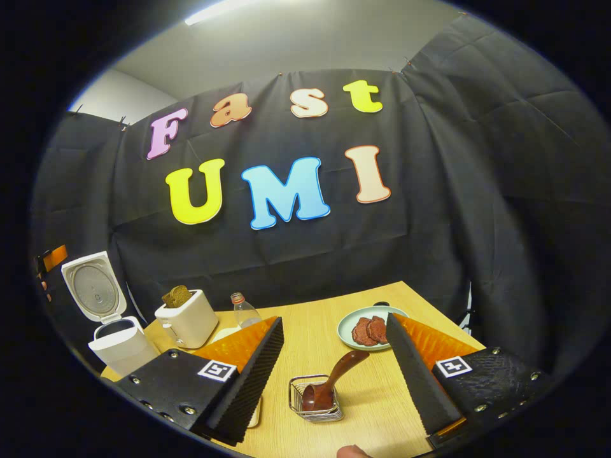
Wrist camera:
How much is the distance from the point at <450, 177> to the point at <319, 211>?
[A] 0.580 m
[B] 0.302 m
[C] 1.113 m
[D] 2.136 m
[A]
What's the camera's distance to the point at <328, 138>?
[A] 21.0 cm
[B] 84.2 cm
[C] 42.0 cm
[B]
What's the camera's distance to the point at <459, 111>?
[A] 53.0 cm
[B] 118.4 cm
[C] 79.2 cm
[A]
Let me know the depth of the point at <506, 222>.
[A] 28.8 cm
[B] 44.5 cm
[B]
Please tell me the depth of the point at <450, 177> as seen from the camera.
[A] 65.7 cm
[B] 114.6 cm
[A]
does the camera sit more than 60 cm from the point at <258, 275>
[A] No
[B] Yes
[B]
